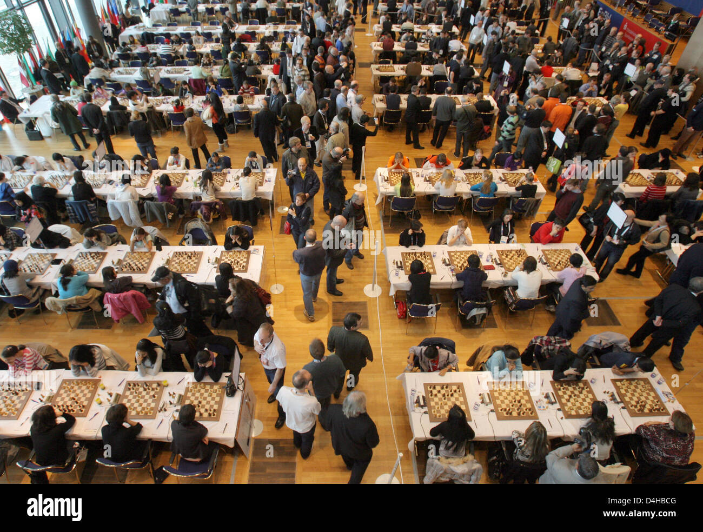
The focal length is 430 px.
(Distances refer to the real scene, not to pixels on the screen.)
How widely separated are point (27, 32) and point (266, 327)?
13144 mm

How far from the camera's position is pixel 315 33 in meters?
15.3

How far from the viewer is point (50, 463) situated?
182 inches

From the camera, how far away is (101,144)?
1009 cm

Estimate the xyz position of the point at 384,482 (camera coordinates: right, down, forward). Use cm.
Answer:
(39, 255, 510)

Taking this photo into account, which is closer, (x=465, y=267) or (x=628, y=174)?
(x=465, y=267)

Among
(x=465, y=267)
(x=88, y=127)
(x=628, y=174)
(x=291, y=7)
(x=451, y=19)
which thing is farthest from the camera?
(x=291, y=7)

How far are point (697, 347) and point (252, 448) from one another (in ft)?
23.1

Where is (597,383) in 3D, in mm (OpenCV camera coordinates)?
(3087, 1467, 5418)

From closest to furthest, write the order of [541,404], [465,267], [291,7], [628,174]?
[541,404]
[465,267]
[628,174]
[291,7]

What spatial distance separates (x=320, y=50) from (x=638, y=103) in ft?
31.0

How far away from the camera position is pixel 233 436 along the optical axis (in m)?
4.79

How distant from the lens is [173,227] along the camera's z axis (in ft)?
29.3

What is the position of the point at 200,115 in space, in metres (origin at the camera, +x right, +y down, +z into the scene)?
(-3.99, -3.96, 11.41)

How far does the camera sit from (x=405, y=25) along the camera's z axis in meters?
15.4

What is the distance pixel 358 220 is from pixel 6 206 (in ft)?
21.5

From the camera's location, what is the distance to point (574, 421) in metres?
5.05

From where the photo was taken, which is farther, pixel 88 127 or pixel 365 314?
pixel 88 127

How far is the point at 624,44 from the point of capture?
14383mm

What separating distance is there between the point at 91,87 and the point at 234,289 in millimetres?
10174

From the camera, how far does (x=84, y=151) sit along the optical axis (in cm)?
1139

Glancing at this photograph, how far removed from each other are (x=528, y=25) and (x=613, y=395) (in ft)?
51.9

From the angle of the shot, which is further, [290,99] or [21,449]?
[290,99]
